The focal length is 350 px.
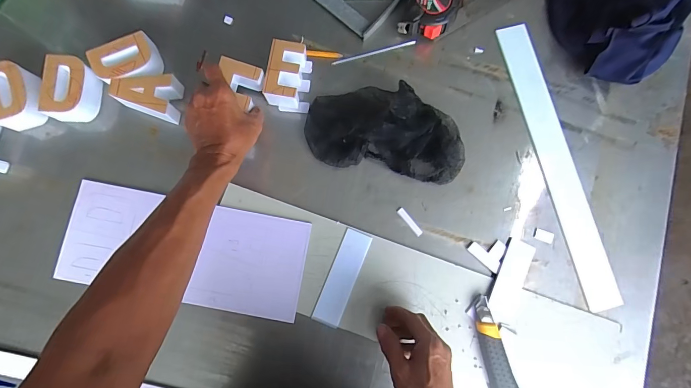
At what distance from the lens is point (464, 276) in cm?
50.8

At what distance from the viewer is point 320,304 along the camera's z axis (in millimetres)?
491

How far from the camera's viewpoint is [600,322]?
0.51m

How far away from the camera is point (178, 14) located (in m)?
0.57

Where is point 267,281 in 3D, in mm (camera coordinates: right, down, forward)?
(-111, 125, 495)

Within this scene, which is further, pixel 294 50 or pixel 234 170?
pixel 294 50

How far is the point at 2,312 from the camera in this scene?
1.572 ft

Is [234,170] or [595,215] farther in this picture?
[595,215]

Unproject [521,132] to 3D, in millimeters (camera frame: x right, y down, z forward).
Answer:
(273, -95, 539)

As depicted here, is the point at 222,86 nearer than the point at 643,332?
Yes

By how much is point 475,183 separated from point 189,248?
40.1cm

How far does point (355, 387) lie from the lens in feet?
1.58

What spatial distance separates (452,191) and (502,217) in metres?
0.09

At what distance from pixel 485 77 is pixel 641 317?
0.43 metres

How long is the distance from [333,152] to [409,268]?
20.2 cm

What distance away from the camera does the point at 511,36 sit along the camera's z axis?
0.56 m

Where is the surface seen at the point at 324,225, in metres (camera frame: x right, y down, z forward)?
(-0.031, 0.046, 0.505)

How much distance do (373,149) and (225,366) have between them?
0.37 meters

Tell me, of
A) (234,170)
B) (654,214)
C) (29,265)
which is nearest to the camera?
(234,170)

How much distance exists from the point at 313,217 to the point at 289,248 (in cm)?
5.6

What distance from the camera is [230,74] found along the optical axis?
18.60 inches

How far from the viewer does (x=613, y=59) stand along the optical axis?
51.1 centimetres

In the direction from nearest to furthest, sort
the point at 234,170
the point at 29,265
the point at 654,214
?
the point at 234,170 → the point at 29,265 → the point at 654,214
